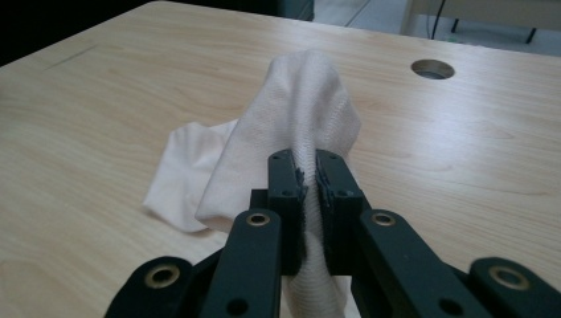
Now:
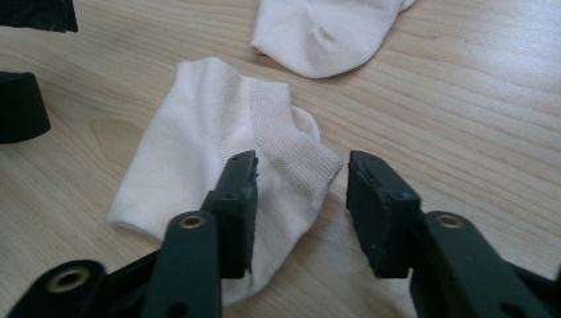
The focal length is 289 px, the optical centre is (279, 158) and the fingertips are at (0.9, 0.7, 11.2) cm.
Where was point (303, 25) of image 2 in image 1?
[183, 190]
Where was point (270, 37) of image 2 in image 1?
[158, 198]
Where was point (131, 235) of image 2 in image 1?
out of view
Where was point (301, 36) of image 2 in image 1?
[180, 198]
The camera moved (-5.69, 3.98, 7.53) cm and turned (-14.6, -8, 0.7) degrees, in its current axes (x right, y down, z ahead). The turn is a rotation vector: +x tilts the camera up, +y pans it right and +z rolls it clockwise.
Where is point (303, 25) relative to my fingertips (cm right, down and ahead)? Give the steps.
Match in image 1: (183, 190)
Lens distortion: small
Corrected for the turn = (183, 190) rotated by (14.6, 8, -0.7) degrees = (226, 117)
Disparity in y = 117 - 25 = 92 px
Pixels from centre = 117 - 158 = -41 px
Depth = (focal length * move down - pixels from centre * move ahead) / disparity = (289 * 3.98 - (-41) * 7.53) / 92 = (1150.22 - (-308.73)) / 92 = 1458.95 / 92 = 15.9 cm
Right of the camera = (x - centre x) * depth / focal length = (303 - 279) * 15.9 / 289 = 1.3 cm
Down from the camera = (y - centre y) * depth / focal length = (25 - 158) * 15.9 / 289 = -7.3 cm
From the fingertips = (right, down, depth) - fingertips = (1.3, -7.3, 15.9) - (0.9, 0.7, 11.2) = (0.4, -8.0, 4.7) cm
Between the fingers? no
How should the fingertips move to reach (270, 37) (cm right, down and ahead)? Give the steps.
Match in image 1: (158, 198)
Lens distortion: small
Corrected for the turn = (158, 198) rotated by (14.6, 8, -0.7) degrees = (204, 125)
Disparity in y = 125 - 37 = 88 px
Pixels from centre = 125 - 158 = -33 px
Depth = (focal length * move down - pixels from centre * move ahead) / disparity = (289 * 3.98 - (-33) * 7.53) / 88 = (1150.22 - (-248.49)) / 88 = 1398.71 / 88 = 15.9 cm
Right of the camera = (x - centre x) * depth / focal length = (270 - 279) * 15.9 / 289 = -0.5 cm
Down from the camera = (y - centre y) * depth / focal length = (37 - 158) * 15.9 / 289 = -6.7 cm
From the fingertips = (right, down, depth) - fingertips = (-0.5, -6.7, 15.9) - (0.9, 0.7, 11.2) = (-1.4, -7.4, 4.7) cm
Between the fingers? no
